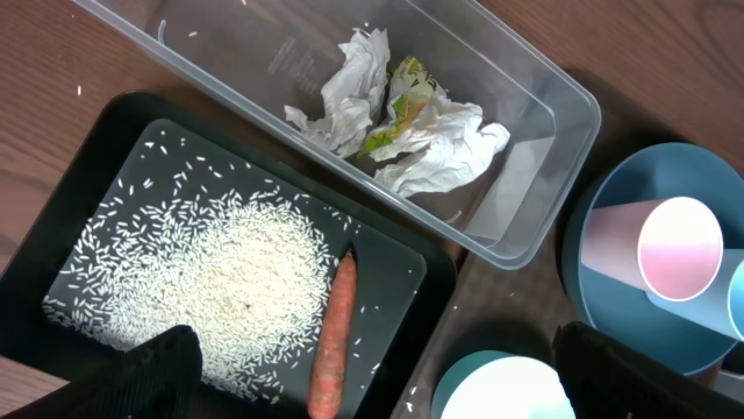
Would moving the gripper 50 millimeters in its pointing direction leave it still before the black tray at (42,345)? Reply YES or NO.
YES

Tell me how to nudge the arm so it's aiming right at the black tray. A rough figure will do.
left 226 millimeters; down 123 millimeters

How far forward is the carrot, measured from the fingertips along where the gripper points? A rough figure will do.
132 millimeters

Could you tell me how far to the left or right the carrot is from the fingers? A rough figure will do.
left 33 millimeters

